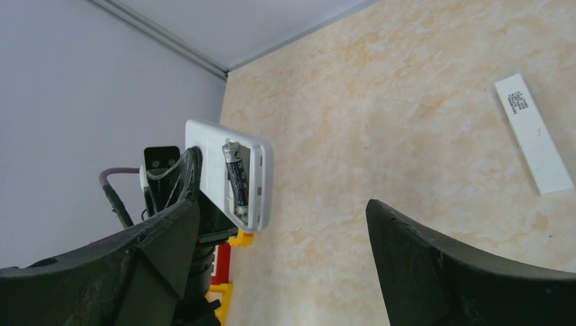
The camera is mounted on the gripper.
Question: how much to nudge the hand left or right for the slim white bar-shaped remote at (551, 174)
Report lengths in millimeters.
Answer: 290 millimeters right or so.

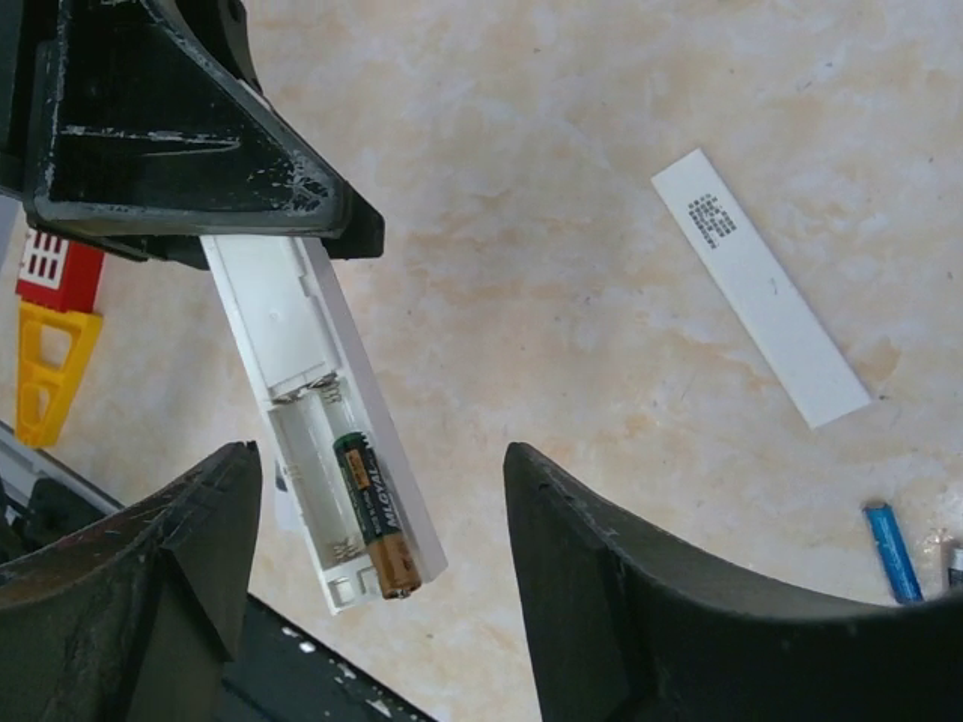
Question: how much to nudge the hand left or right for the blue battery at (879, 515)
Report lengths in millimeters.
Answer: 223 millimeters right or so.

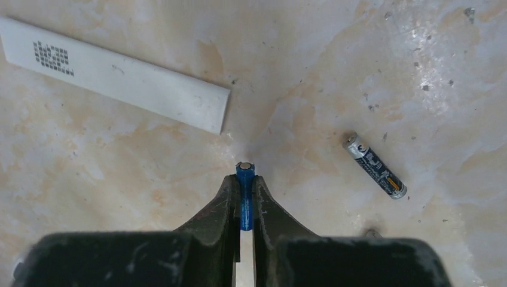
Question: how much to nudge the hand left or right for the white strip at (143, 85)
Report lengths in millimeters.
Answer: 62 millimeters left or so.

